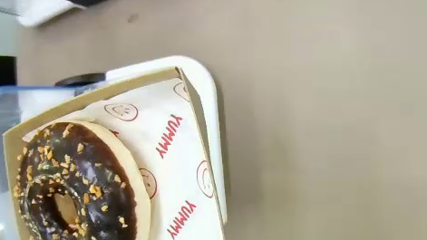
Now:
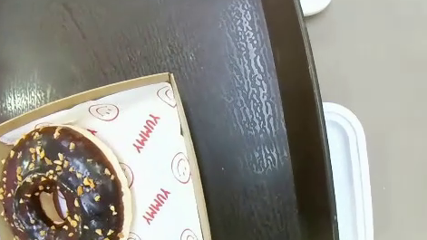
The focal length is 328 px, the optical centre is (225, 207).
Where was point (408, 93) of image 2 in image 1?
[293, 40]
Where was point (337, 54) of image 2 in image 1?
[209, 3]
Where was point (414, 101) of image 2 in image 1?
[301, 49]
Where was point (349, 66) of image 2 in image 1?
[220, 14]
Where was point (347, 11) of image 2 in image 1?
out of view
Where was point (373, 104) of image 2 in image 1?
[245, 54]
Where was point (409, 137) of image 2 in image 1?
[290, 92]
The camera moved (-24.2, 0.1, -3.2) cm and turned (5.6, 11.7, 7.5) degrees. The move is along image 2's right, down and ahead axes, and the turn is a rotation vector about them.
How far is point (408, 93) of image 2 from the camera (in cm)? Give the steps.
Match in image 1: (293, 40)
Lens distortion: too large to triangulate
Depth by eye ≈ 34.6 cm
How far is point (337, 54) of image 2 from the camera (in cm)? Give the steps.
Match in image 1: (209, 3)
Lens distortion: too large to triangulate
Depth by eye ≈ 34.7 cm
